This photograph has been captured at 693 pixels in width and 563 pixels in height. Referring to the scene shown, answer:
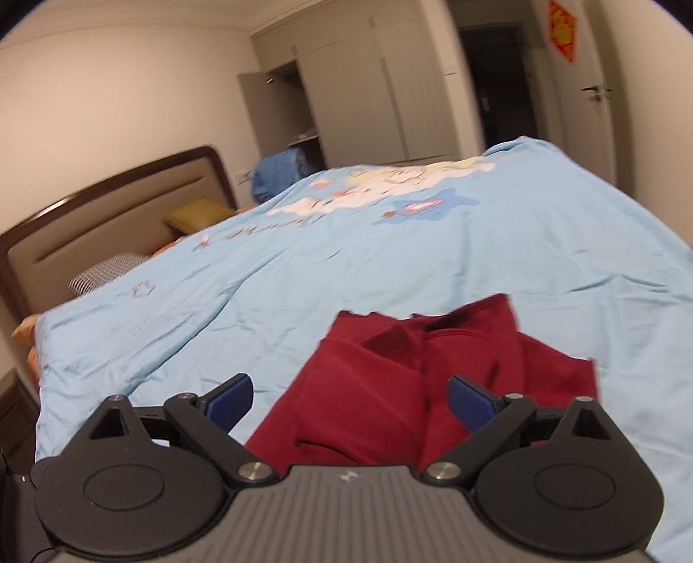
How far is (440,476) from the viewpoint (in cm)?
5.4

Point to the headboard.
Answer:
(108, 216)

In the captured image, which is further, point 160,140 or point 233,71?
point 233,71

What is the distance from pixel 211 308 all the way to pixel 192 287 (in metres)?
0.22

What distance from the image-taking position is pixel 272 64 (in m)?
2.61

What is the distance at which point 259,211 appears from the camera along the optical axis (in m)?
1.40

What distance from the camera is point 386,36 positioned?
82.66 inches

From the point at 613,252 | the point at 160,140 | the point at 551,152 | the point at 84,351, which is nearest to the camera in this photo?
the point at 613,252

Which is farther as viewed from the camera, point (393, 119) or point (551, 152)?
point (393, 119)

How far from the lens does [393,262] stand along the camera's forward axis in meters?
0.57

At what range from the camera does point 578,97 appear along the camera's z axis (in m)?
1.50

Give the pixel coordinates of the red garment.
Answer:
(416,385)

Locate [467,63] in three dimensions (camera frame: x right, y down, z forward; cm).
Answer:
(105.0, -211.2, 216.0)

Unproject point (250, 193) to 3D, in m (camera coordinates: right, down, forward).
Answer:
(-0.927, -0.995, 2.797)

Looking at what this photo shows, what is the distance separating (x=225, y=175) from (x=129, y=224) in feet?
3.02

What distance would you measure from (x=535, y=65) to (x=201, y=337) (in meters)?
4.24

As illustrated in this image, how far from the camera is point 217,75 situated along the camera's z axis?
224.0 centimetres

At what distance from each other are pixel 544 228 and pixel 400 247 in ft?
0.93

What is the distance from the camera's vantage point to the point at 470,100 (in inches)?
87.12
